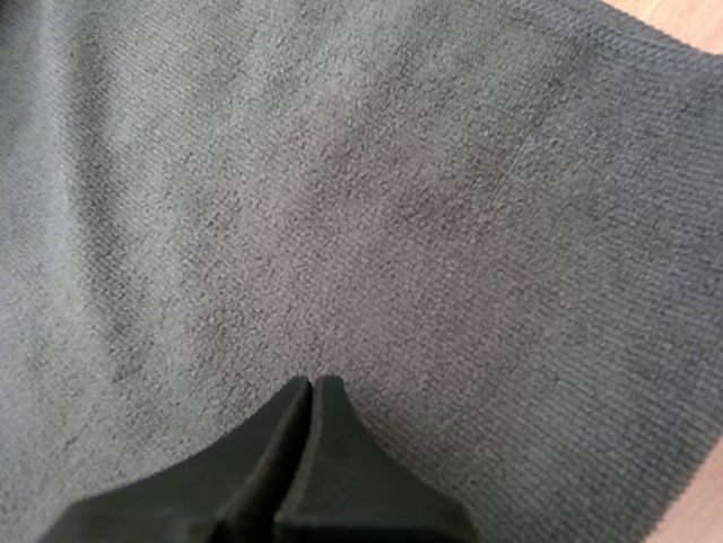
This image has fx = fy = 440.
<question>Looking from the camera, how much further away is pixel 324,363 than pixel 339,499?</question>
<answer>Depth difference is 73 millimetres.</answer>
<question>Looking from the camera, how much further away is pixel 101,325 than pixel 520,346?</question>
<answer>Depth difference is 31 millimetres.</answer>
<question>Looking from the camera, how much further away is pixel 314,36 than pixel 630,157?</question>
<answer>Depth difference is 30 millimetres.</answer>
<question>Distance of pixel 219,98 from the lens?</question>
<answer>Estimated at 152 millimetres.</answer>
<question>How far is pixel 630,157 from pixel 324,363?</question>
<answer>It's about 103 millimetres.</answer>
